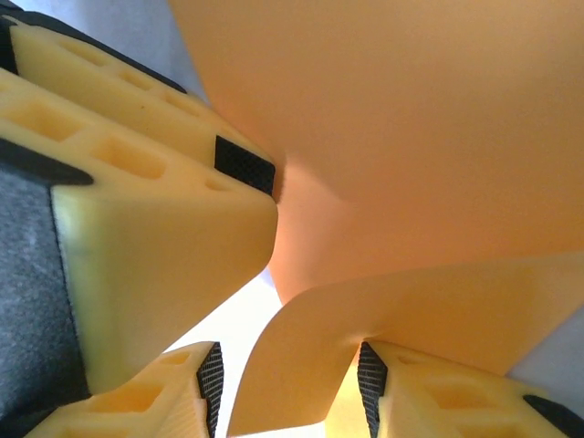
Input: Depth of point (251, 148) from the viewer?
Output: 8.9 cm.
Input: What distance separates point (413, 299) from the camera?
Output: 7.8 cm.
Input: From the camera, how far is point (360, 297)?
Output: 8.5 cm.
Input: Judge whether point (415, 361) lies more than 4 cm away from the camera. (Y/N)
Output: Y.
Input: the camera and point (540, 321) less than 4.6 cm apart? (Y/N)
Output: N.
